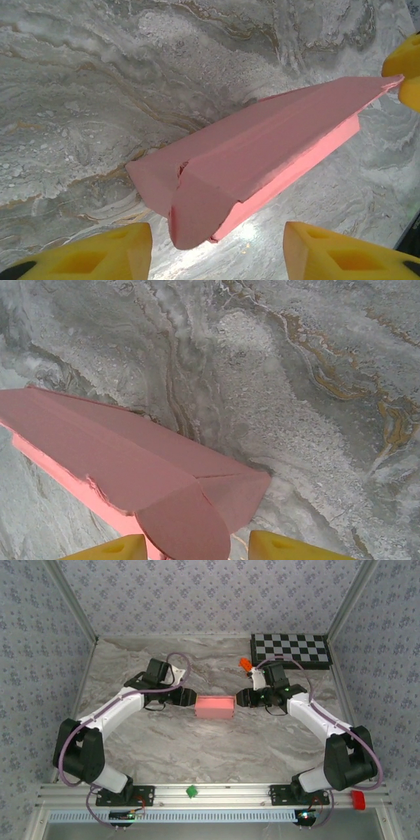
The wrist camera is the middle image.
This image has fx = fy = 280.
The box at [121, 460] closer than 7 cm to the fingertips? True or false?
true

